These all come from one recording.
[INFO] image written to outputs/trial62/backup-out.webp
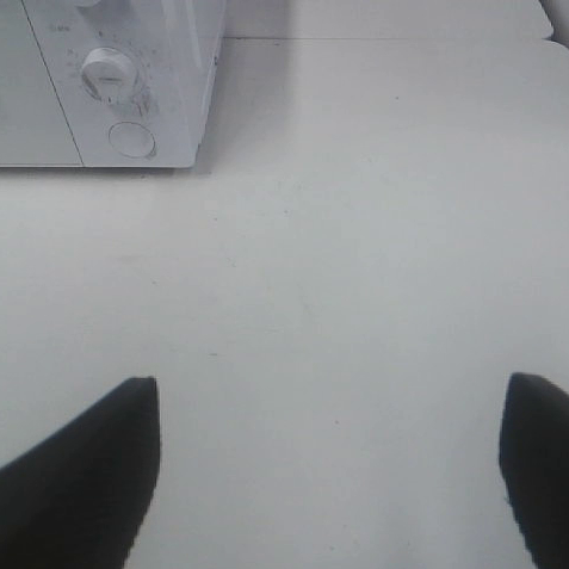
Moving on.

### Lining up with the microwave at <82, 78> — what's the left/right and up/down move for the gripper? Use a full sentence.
The alignment correction needed for the microwave at <82, 78> in the gripper's own frame is 16.9 centimetres to the left and 4.3 centimetres up.

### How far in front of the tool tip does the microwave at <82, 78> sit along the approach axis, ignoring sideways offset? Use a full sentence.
The forward distance from the fingertips along the approach axis to the microwave at <82, 78> is 34.7 centimetres.

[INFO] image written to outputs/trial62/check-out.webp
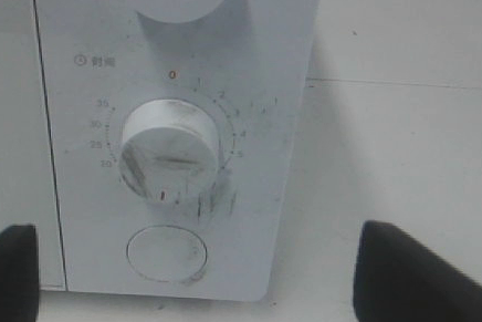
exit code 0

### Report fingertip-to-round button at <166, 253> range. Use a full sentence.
The Euclidean distance from the gripper fingertips to the round button at <166, 253> is 12.9 centimetres.

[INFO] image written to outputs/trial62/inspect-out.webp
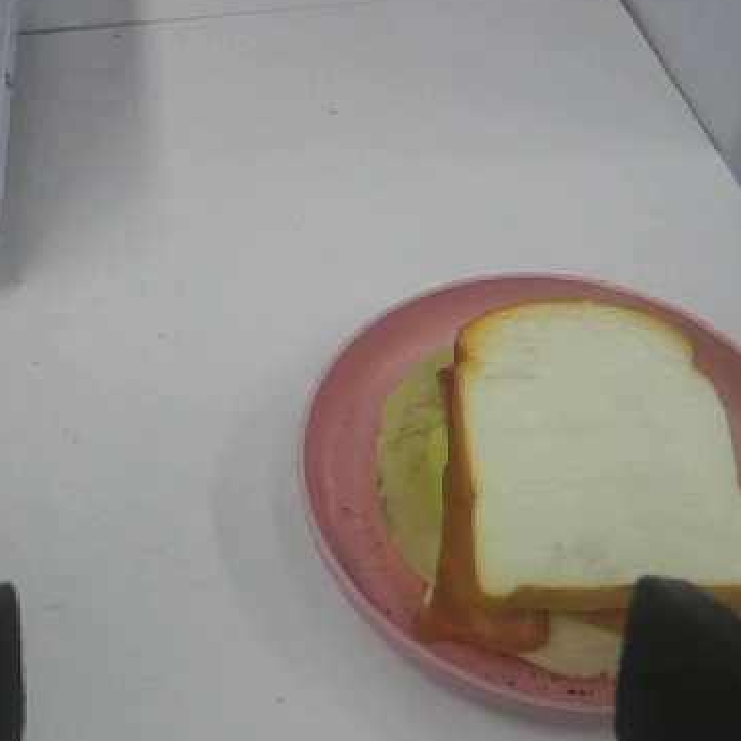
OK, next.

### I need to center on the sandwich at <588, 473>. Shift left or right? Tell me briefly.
The sandwich at <588, 473> is positioned to the gripper's right.

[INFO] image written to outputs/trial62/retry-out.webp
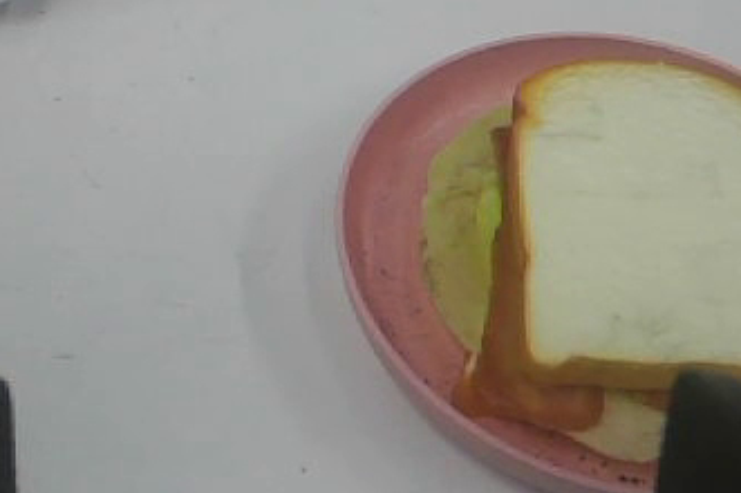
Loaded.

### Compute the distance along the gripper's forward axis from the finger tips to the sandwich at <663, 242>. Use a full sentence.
The approach depth from the fingertips to the sandwich at <663, 242> is about 24.3 centimetres.

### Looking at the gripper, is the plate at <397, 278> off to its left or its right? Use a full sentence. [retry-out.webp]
Horizontally, the plate at <397, 278> is offset from the gripper to the right.

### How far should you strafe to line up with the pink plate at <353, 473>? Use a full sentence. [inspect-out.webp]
To line the gripper up with the pink plate at <353, 473>, it needs to move 2.0 centimetres to the right.

